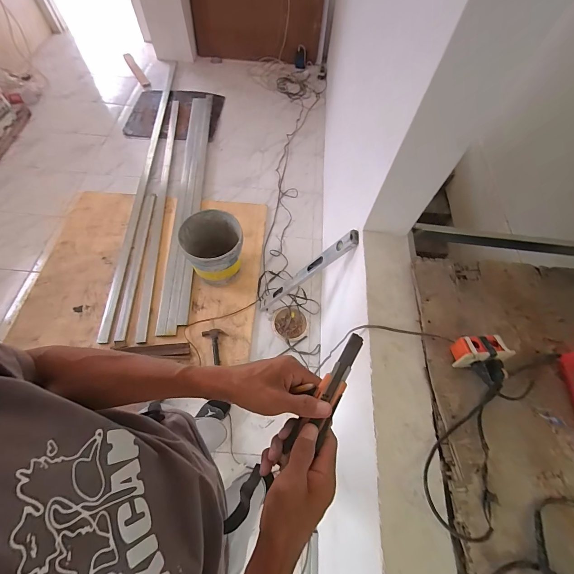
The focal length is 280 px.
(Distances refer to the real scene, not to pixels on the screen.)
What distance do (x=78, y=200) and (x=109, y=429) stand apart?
6.384 feet

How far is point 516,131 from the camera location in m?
1.879

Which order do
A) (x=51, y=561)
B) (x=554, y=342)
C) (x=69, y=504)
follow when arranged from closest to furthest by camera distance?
(x=51, y=561) → (x=69, y=504) → (x=554, y=342)

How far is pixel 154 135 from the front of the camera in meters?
2.012

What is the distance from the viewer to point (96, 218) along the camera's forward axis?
1.636m

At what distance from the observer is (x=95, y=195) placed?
5.647ft

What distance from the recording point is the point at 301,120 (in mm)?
2156

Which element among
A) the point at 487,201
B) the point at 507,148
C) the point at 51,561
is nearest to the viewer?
the point at 51,561

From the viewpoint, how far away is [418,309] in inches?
29.61

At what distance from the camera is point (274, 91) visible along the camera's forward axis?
231.6cm

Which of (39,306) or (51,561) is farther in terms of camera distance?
(39,306)

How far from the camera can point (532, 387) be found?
65.2cm

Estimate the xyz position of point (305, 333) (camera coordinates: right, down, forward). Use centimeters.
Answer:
(10.0, 24.1, 146.9)

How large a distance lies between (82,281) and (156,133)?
117.0cm

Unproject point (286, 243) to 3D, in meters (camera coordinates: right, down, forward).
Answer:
(-0.002, -0.267, 1.704)

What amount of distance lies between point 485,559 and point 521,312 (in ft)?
1.811

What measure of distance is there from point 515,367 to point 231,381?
2.348ft

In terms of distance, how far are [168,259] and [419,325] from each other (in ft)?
4.516

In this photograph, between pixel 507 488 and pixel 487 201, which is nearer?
pixel 507 488

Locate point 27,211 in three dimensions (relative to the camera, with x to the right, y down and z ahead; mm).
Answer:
(-1572, -464, 1691)

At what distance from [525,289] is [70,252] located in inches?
79.83

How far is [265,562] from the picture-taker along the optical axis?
0.277 m

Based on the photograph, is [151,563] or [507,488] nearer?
[151,563]
